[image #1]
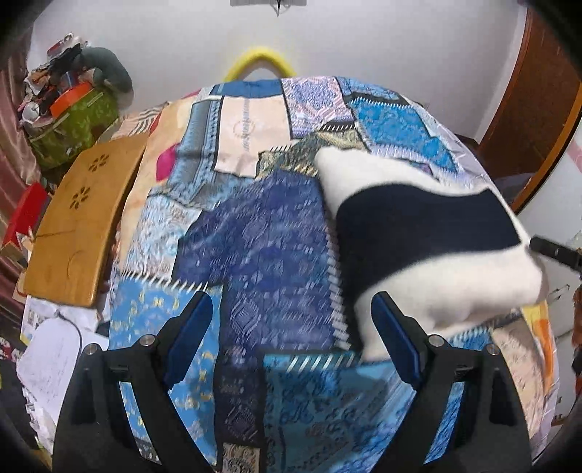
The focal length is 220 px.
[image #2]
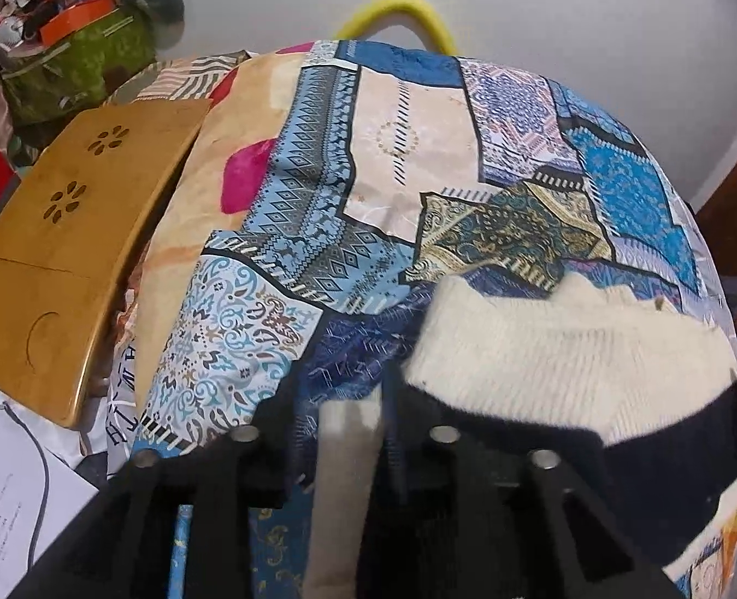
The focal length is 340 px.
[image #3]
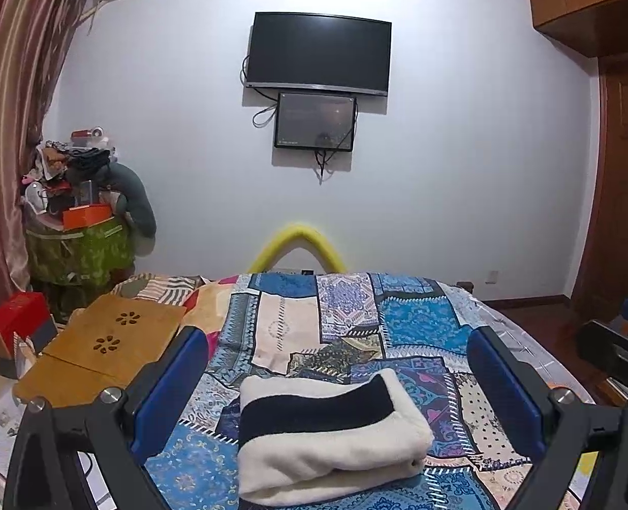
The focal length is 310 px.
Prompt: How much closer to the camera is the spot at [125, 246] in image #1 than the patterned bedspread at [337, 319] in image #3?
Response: 53.2 cm.

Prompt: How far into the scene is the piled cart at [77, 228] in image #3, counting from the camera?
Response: 117.1 cm.

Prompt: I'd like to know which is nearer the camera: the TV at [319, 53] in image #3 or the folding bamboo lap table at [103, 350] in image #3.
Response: The folding bamboo lap table.

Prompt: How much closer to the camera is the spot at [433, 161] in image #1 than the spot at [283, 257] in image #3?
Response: 132.1 cm.

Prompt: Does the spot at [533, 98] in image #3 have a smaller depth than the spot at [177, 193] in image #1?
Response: No.

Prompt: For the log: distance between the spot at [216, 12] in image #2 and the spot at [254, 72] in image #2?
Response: 94.3 cm.

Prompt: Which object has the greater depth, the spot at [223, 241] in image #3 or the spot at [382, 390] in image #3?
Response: The spot at [223, 241] in image #3.

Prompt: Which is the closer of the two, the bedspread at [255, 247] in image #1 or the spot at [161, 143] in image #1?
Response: The bedspread at [255, 247] in image #1.

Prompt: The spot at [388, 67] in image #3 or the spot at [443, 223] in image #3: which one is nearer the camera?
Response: The spot at [388, 67] in image #3.

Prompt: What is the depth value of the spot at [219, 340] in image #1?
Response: 19.6 cm.

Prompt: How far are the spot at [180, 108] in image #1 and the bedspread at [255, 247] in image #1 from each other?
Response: 49.8 cm.

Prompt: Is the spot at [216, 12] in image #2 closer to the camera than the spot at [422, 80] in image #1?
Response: Yes.

